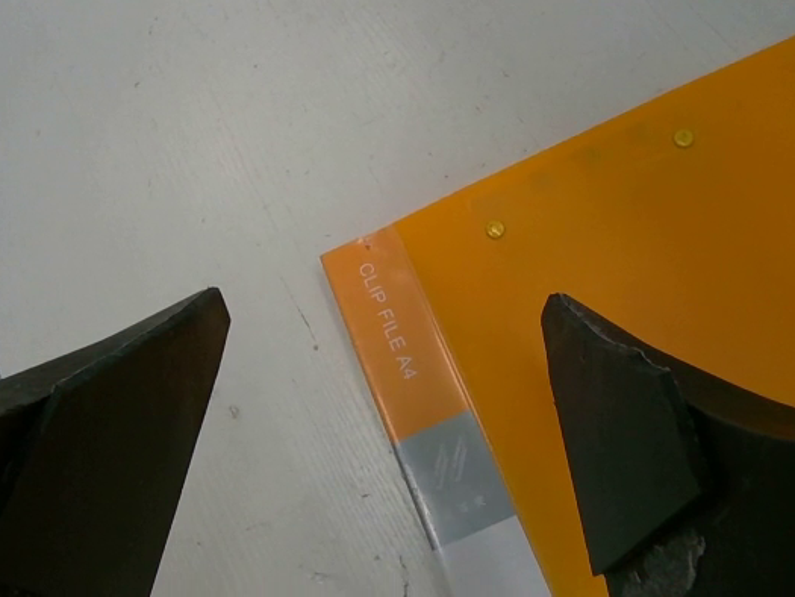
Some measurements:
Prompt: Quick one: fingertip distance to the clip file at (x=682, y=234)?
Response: 5.8 inches

